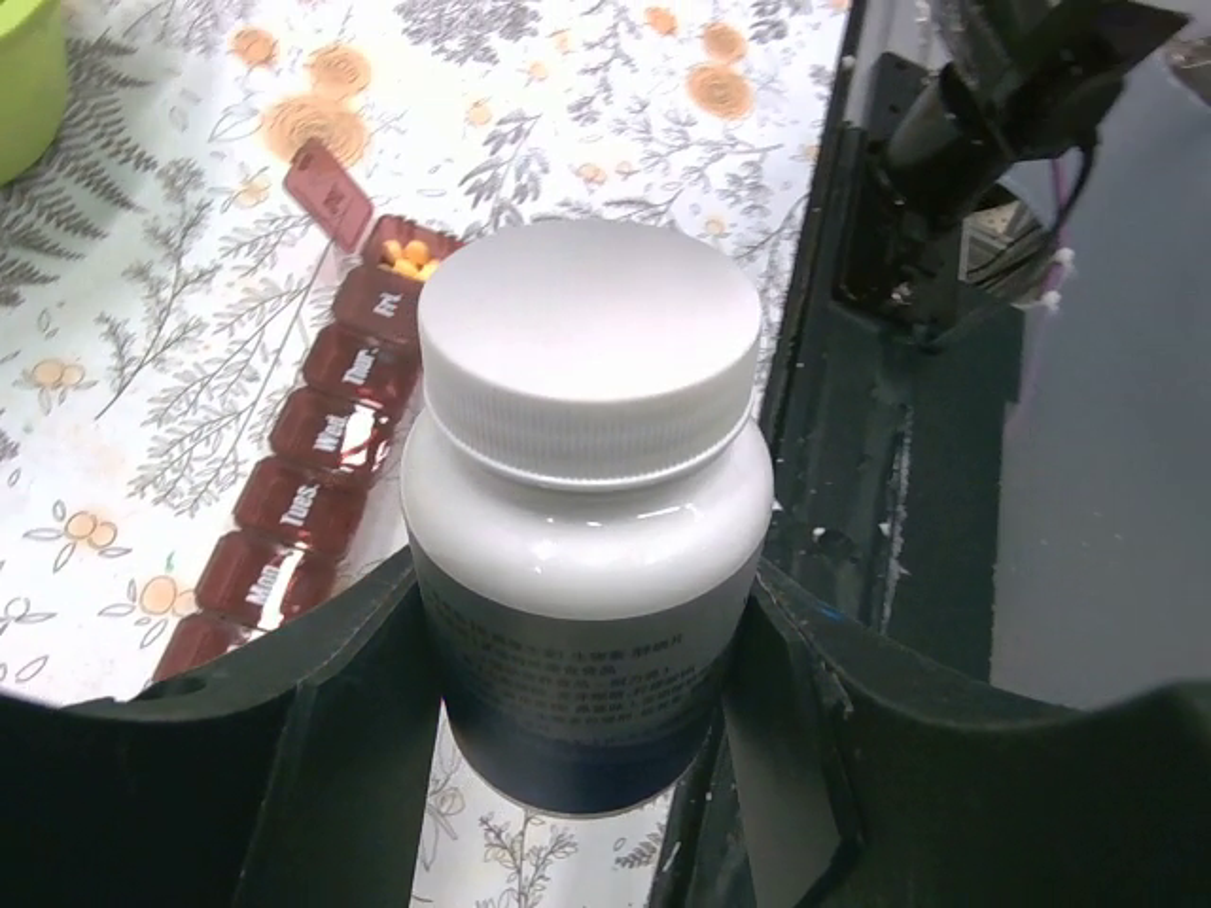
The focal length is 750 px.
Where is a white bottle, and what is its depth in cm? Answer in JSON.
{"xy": [587, 483], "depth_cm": 7.7}
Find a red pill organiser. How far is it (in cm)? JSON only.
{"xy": [271, 572], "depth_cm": 24.3}
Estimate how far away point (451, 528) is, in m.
0.086
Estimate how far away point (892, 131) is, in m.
0.431
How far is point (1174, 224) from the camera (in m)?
0.487
